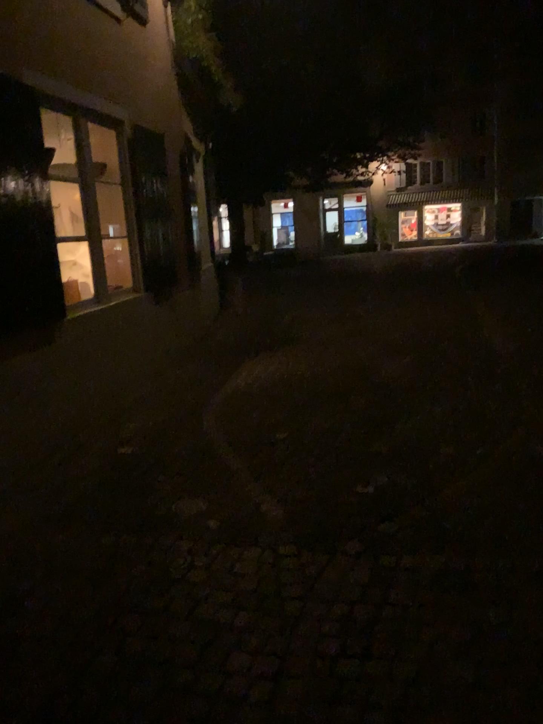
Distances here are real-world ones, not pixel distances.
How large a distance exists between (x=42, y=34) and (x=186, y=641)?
3.72m

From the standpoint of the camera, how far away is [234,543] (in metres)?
2.78

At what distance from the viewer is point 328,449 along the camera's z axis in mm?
3781

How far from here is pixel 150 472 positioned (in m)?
3.57

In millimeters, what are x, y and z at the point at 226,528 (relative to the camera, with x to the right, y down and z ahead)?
(-212, 842, 2908)

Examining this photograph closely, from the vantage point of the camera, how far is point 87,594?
2447mm

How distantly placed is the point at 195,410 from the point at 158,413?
0.28 m

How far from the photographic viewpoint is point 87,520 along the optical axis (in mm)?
3020

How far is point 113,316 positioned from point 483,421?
2903 mm

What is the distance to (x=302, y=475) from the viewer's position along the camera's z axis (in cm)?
345

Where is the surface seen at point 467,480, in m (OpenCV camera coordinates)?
(1.04, 0.67, 3.19)

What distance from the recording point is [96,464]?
12.2ft

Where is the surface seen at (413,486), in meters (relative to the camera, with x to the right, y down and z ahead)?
(0.76, 0.70, 3.20)

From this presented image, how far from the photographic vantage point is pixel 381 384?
4957mm

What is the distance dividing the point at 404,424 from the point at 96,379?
2.28m

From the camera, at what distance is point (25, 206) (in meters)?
3.58
